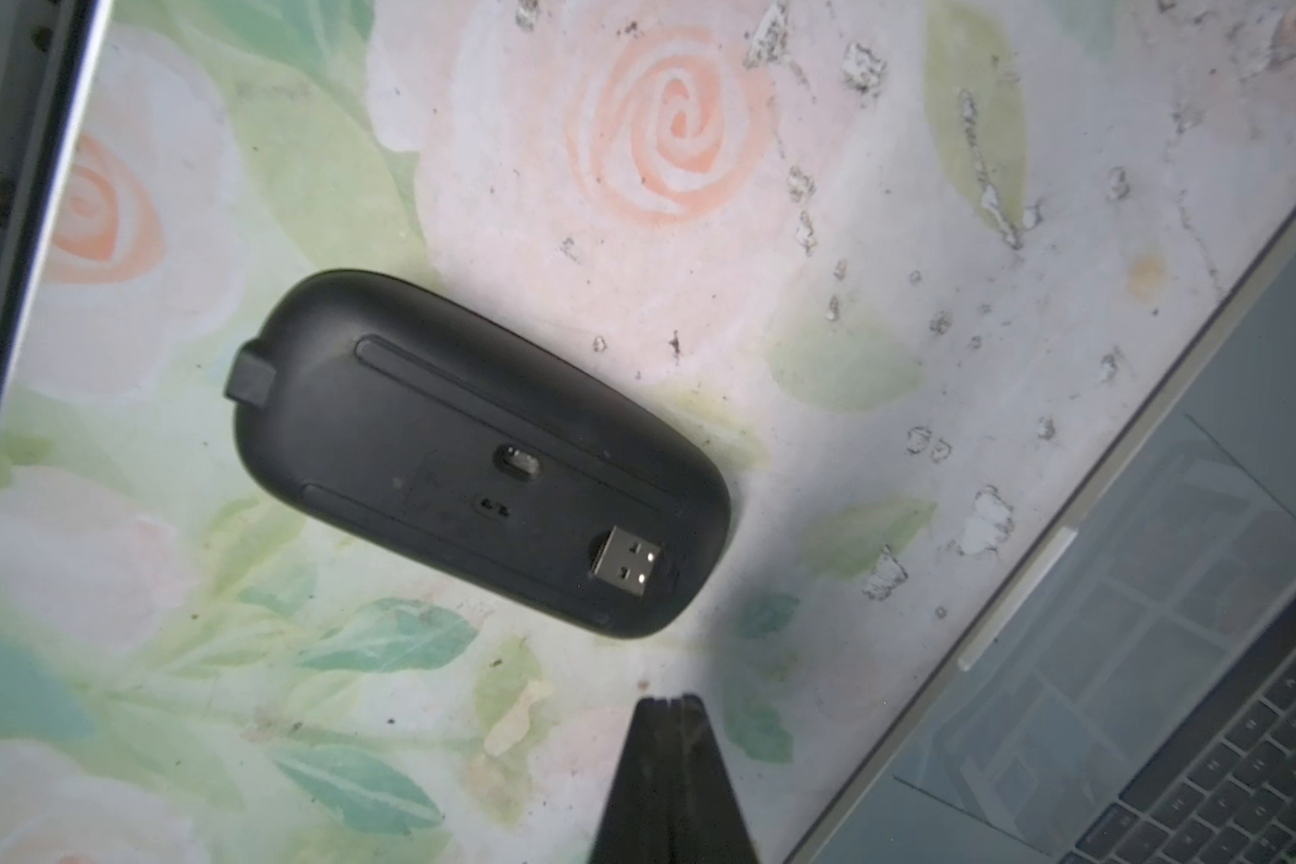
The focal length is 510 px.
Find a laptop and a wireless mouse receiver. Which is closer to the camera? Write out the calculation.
Laptop: at (1184, 662), depth ≈ 17.5 cm
Wireless mouse receiver: at (626, 560), depth ≈ 12.9 cm
Depths: 12.9 < 17.5
Closer to the camera: wireless mouse receiver
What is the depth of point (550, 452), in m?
0.117
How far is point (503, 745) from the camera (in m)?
0.163
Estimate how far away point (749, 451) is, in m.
0.147
